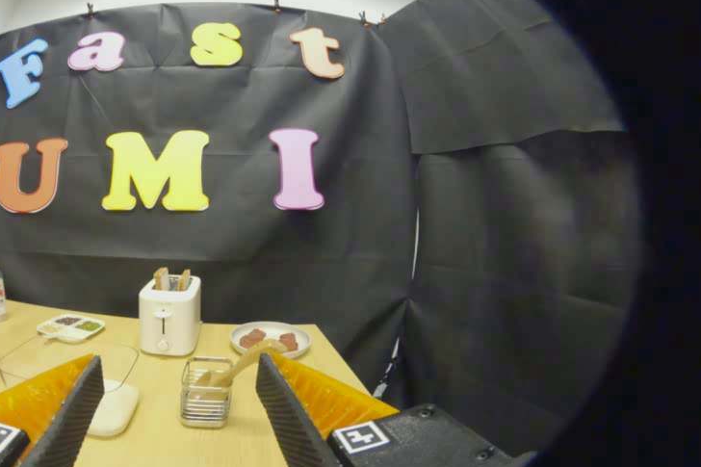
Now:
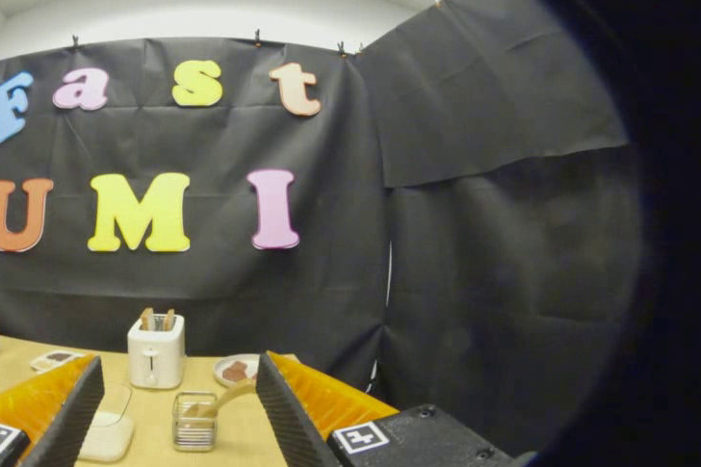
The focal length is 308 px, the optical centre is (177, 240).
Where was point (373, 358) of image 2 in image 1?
[395, 334]
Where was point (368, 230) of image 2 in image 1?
[394, 197]
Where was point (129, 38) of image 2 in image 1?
[145, 3]
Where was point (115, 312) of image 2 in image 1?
[128, 274]
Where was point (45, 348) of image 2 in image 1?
[54, 312]
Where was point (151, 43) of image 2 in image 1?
[168, 8]
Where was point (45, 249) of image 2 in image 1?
[58, 209]
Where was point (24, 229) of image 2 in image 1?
[37, 189]
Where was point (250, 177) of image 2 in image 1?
[273, 136]
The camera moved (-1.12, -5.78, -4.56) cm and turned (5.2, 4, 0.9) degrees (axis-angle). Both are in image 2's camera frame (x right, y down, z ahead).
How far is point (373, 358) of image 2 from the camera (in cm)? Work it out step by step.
Same point in image 1: (395, 334)
Lens distortion: too large to triangulate
Depth ~ 94.2 cm
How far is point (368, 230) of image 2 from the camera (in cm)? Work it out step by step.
Same point in image 1: (394, 197)
Lens distortion: too large to triangulate
Depth ~ 96.0 cm
